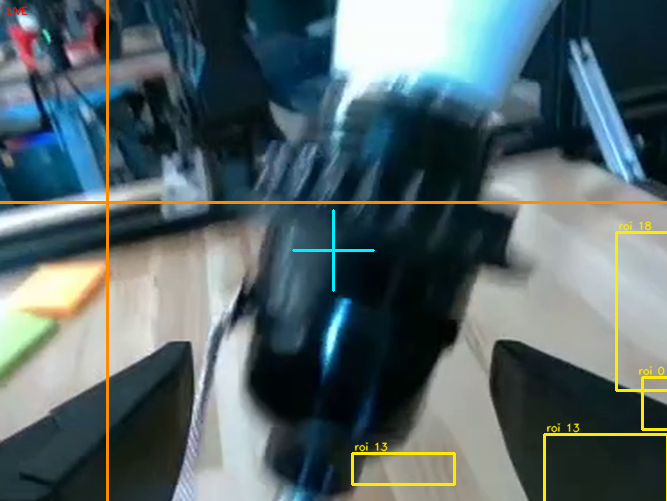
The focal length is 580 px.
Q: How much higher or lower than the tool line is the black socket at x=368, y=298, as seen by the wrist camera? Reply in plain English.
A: Should be 1.4 centimeters up.
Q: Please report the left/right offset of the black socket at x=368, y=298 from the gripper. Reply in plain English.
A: From here, 0.3 centimeters to the right.
